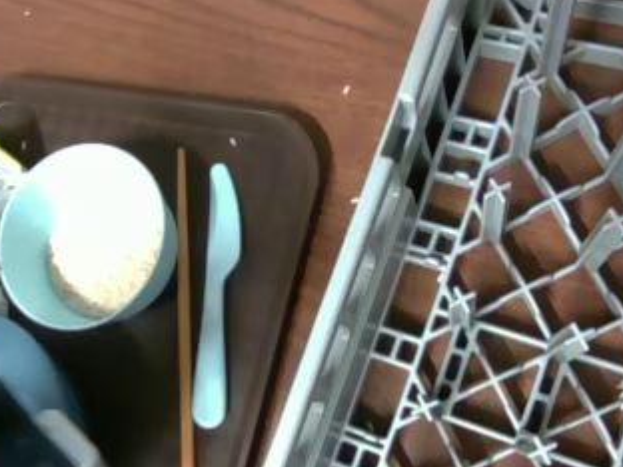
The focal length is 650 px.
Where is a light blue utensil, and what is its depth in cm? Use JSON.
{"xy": [222, 218], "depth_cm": 42.5}
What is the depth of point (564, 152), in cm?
37.4
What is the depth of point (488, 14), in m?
0.39
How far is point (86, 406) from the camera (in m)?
0.44
